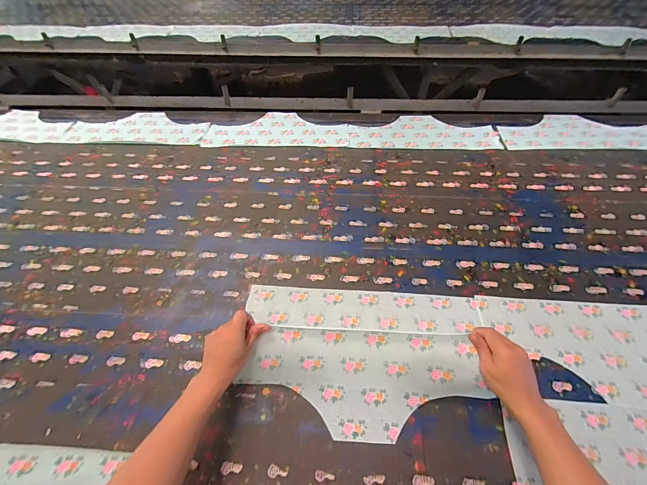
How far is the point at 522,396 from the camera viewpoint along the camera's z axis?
0.431 meters

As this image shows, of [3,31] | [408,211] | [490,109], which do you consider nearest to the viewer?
[408,211]

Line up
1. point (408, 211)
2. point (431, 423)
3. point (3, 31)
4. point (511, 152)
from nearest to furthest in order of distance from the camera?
point (431, 423), point (408, 211), point (511, 152), point (3, 31)

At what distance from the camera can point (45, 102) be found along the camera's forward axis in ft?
3.849

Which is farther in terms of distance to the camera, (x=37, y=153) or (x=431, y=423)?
(x=37, y=153)

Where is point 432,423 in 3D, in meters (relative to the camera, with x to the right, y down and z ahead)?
(0.186, 0.310, 0.510)

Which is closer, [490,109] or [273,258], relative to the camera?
[273,258]

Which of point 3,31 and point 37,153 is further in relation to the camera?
point 3,31

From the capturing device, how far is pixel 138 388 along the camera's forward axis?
550 millimetres

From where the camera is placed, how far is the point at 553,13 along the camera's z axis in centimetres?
165.0

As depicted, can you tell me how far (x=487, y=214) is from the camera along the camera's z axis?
2.527 feet

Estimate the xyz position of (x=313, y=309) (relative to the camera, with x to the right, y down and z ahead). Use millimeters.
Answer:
(-21, 143, 636)

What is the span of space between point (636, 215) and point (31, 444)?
1.374 m

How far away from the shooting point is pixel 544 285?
25.71 inches

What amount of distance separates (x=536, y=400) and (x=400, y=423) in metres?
0.209

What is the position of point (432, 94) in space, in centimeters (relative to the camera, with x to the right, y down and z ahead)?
(58.9, -80.2, 161.6)

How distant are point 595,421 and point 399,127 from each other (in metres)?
0.885

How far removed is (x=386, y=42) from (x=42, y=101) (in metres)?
1.517

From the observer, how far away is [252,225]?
775 millimetres

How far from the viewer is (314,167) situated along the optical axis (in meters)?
0.909

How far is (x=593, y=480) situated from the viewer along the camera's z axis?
14.00 inches

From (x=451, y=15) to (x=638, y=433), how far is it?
196.7 cm

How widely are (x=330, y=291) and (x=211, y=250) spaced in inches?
12.43
